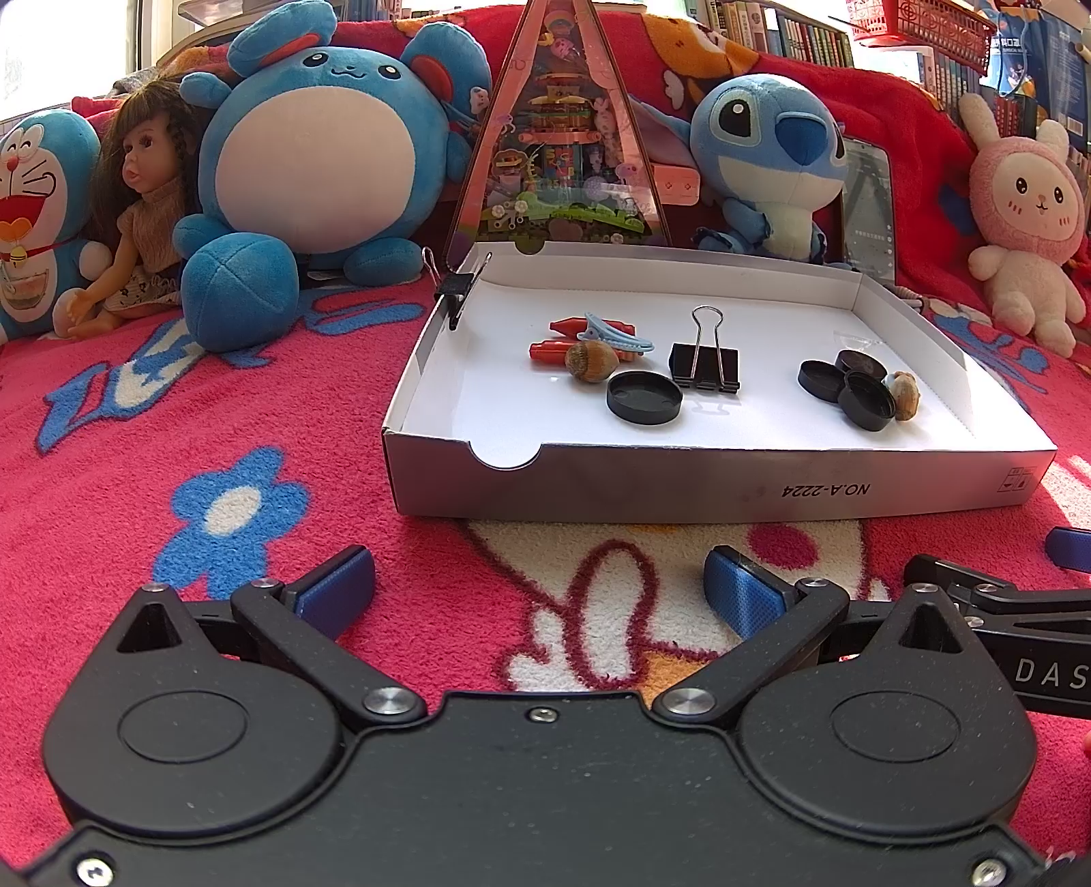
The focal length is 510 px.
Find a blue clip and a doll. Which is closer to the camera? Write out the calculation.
Blue clip: pixel (600, 331), depth ≈ 25.1 cm
Doll: pixel (145, 174), depth ≈ 28.3 cm
Comparison: 25.1 < 28.3
Answer: blue clip
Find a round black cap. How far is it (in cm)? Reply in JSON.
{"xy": [865, 398], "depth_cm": 21.7}
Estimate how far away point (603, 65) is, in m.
0.294
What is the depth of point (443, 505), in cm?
16.2
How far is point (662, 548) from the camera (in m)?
0.158
